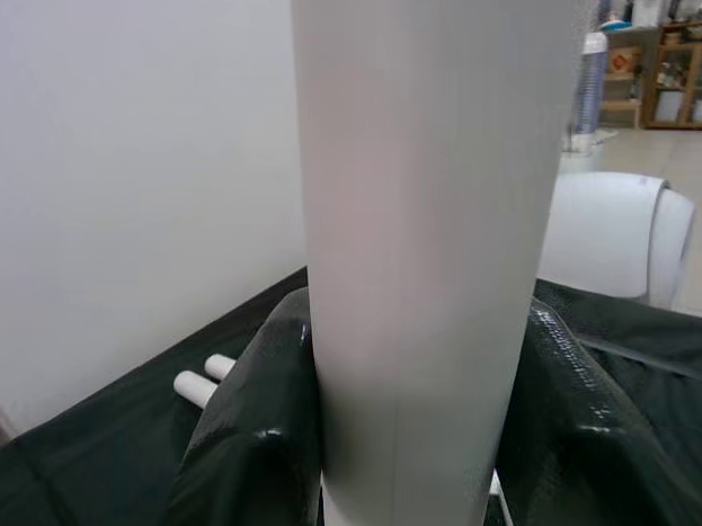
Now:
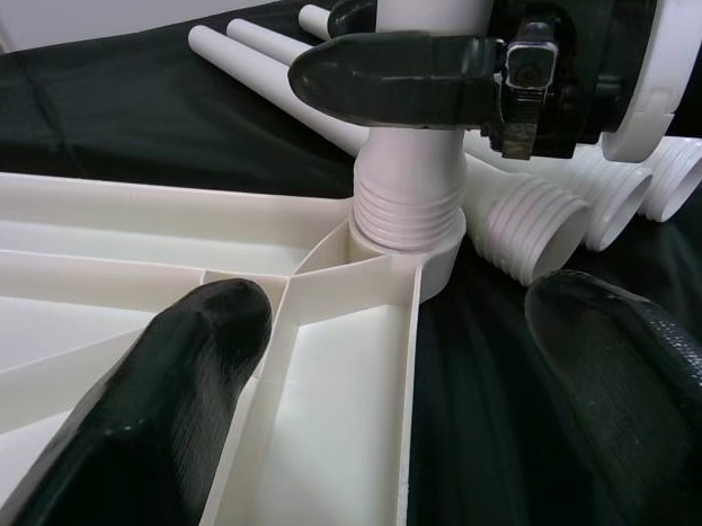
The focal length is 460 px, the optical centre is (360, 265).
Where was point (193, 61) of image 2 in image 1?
[178, 404]
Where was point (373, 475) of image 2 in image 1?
out of view
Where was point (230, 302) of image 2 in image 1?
on the gripper
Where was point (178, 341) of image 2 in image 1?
on the gripper
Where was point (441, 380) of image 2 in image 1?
out of view
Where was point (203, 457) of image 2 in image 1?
on the gripper
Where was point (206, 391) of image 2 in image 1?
on the gripper
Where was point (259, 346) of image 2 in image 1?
on the gripper
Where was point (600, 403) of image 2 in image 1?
on the gripper
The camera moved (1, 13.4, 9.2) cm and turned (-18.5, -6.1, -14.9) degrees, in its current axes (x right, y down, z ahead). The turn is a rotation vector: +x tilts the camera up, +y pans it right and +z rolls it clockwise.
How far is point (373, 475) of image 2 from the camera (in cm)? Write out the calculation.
Same point in image 1: out of view, so can't triangulate
Depth ≈ 17.5 cm
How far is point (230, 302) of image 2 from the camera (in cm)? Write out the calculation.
Same point in image 1: it moves with the camera, so can't triangulate
Depth ≈ 8.5 cm
